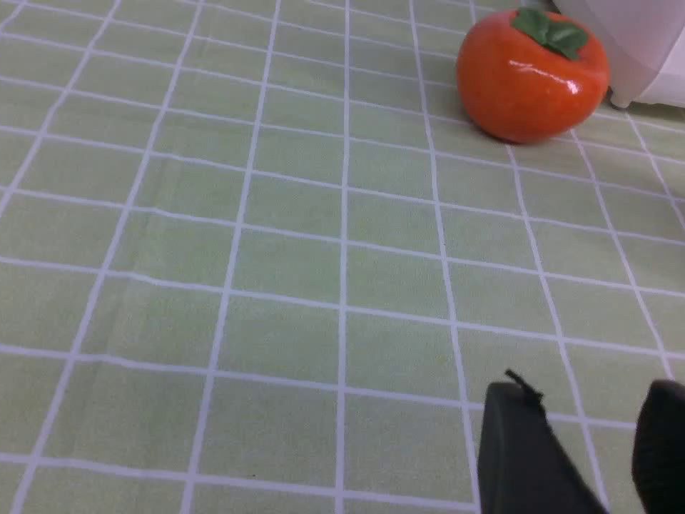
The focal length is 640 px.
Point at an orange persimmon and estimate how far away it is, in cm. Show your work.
Location: (531, 76)
Opposite edges: (458, 90), (606, 59)
Apparent span = sqrt((606 - 458)**2 + (90 - 59)**2) = 151 px
Actual span ~ 8.3 cm
Depth = focal length * actual span / apparent span = 640 * 8.3 / 151 = 35.2 cm
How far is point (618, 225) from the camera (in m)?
0.349
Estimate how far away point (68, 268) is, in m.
0.253
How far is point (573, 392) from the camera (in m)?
0.264
